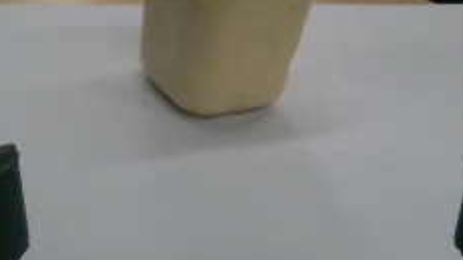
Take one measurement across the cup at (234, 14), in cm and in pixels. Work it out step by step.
True size ≈ 9.8 cm
Endpoints: (145, 1), (303, 24)
Apparent size = √((303 − 145)² + (24 − 1)²) = 160 px
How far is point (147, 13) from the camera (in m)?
0.279
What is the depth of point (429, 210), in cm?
24.4
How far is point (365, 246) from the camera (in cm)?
21.3
